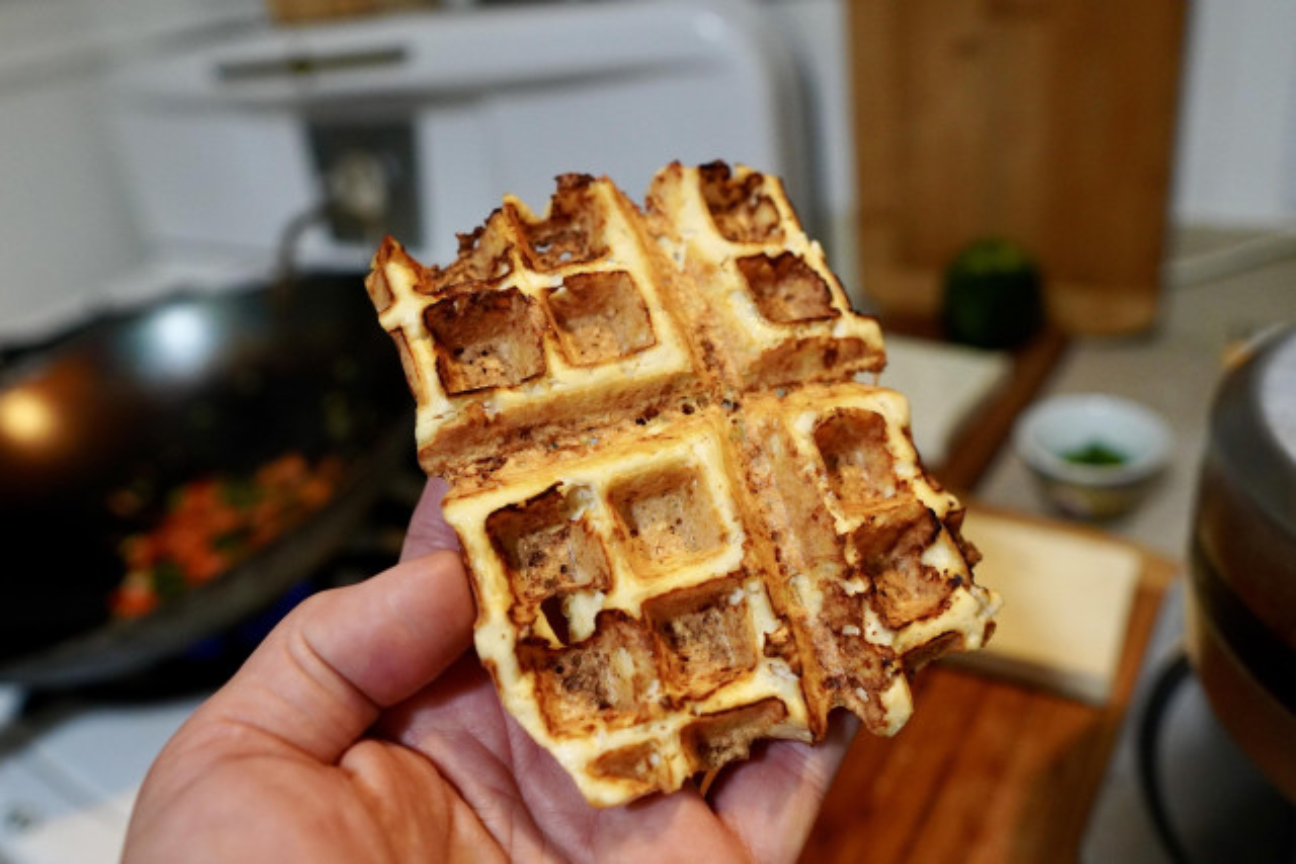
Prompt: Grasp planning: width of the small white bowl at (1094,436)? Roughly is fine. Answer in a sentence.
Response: In reality, the small white bowl at (1094,436) is 0.09 m wide.

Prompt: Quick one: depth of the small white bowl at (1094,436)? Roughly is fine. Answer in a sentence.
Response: From where the picture was taken, the small white bowl at (1094,436) is about 0.77 m away.

